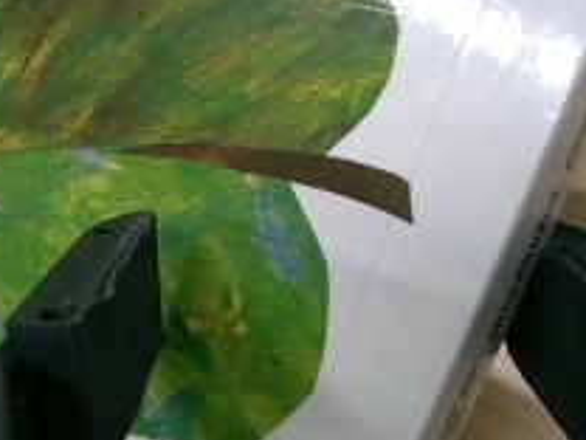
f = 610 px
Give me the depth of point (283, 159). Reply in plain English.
Its depth is about 0.090m.
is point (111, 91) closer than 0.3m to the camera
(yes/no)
Yes
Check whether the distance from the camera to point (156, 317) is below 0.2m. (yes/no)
Yes
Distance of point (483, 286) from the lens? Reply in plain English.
About 0.079m from the camera.
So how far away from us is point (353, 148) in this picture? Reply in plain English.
The camera is 0.087m from point (353, 148).
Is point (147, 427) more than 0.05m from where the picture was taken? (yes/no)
Yes
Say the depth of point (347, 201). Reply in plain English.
The depth is 0.087m.
